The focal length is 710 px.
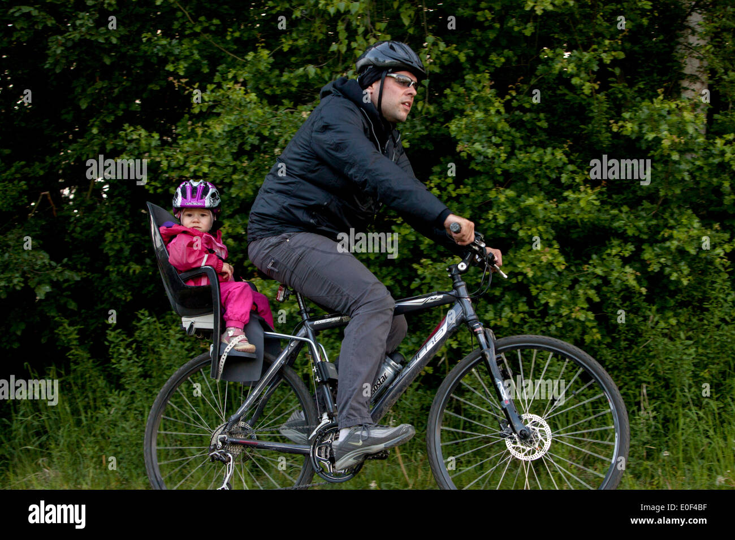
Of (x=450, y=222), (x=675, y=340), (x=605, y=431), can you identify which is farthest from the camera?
(x=675, y=340)

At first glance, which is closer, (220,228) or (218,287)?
(218,287)

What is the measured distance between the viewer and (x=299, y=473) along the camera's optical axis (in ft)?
13.1

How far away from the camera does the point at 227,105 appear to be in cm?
478

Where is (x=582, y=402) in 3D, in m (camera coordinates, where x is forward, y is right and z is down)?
(3.68, 1.12, 0.69)

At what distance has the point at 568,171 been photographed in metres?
4.73

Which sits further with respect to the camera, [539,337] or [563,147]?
[563,147]

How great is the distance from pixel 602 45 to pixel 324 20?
193cm

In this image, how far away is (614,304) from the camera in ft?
15.8

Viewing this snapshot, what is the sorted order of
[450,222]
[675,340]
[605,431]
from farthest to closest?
[675,340] → [605,431] → [450,222]

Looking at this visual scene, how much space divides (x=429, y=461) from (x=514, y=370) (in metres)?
0.64

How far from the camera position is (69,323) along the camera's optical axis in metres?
6.02

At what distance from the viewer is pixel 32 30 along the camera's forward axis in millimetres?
5383

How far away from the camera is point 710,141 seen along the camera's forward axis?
469 centimetres

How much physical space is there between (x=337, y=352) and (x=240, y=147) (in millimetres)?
1599

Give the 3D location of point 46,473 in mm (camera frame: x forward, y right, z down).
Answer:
(4621, -2100, 1332)

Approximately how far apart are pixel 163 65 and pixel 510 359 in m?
3.81

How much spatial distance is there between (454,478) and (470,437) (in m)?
0.24

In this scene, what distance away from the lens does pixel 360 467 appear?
351 centimetres

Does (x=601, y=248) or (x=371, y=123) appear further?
(x=601, y=248)

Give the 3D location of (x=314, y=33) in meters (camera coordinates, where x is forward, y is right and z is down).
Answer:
(4.94, -0.37, -1.66)

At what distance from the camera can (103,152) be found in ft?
18.9

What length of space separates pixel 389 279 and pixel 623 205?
1713 mm
